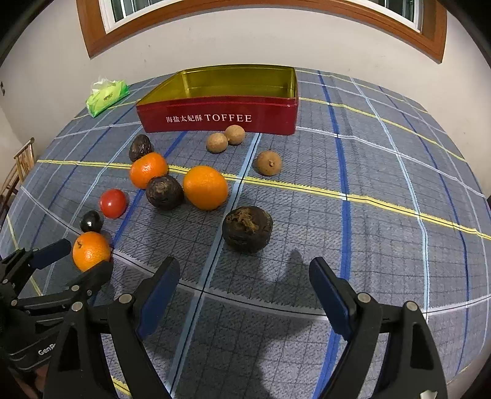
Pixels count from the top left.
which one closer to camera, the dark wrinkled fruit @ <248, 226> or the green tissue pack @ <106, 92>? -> The closer one is the dark wrinkled fruit.
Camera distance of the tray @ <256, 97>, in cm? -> Looks like 18.6 cm.
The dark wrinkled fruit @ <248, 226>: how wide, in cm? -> I'd say 3.6 cm.
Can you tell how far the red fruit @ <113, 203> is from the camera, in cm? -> Maybe 15.5 cm.
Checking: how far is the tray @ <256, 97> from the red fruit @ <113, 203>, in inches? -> 7.4 in
